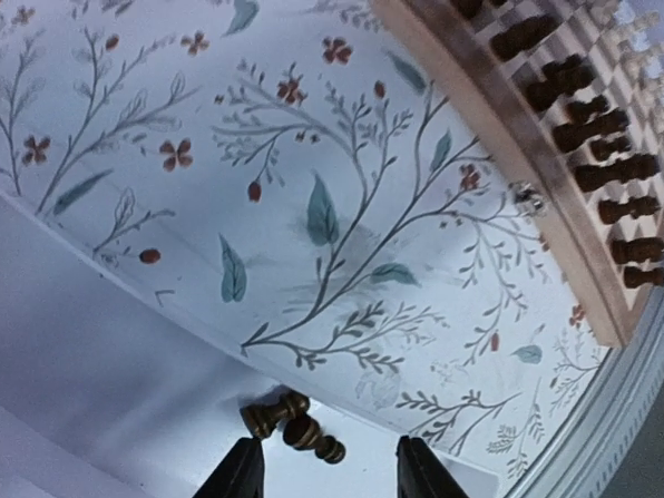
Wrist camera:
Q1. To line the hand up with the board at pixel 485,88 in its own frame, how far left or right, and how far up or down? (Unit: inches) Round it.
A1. 3 right / 4 up

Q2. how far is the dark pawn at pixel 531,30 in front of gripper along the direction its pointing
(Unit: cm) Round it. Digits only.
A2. 12

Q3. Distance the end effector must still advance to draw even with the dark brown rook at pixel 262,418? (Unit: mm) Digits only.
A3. 36

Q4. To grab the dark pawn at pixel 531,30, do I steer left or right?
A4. right

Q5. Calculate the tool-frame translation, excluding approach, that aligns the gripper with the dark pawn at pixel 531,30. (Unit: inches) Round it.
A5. 4 right / 5 up

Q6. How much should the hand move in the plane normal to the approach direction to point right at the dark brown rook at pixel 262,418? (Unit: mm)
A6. 27 left / 27 down

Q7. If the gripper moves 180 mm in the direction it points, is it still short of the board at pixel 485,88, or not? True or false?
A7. False.

